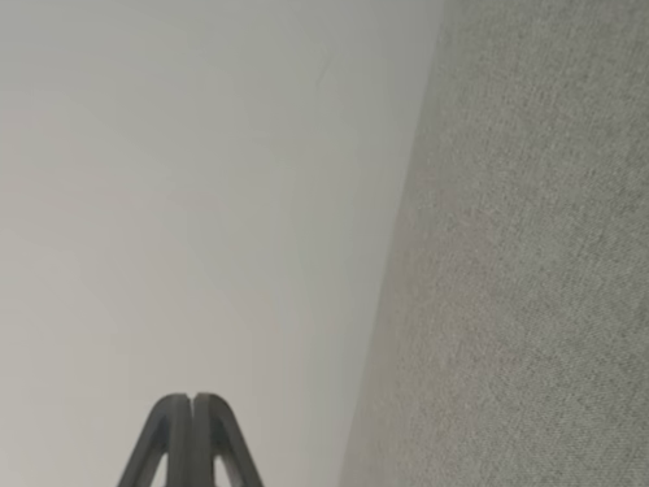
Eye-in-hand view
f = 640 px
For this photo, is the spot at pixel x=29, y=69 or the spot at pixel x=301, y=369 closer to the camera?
the spot at pixel x=29, y=69
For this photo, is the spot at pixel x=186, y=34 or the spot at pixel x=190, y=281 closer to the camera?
the spot at pixel x=186, y=34
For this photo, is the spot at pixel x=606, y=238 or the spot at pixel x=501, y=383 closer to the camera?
the spot at pixel x=606, y=238
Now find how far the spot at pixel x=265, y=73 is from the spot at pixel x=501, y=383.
Roughly 37.7 cm in a straight line.
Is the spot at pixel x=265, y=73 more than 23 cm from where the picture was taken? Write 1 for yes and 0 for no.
1
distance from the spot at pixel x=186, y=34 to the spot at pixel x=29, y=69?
Approximately 13.2 cm.
